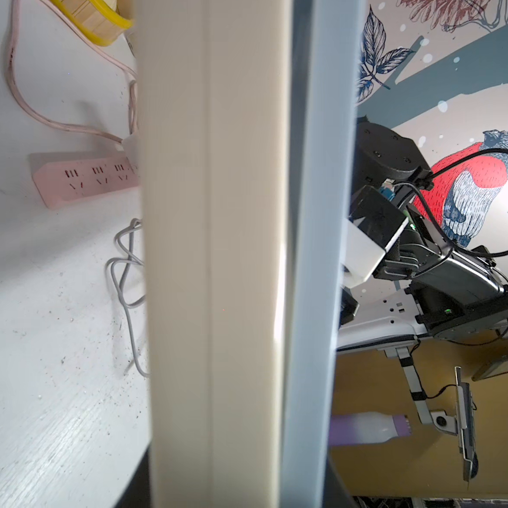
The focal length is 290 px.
[request] How wide must the gripper open to fit around the pink power strip?
[reply] Approx. 44 mm
[request] Please tell me the depth of the pink power strip as seen from the camera.
[reply] Approx. 354 mm
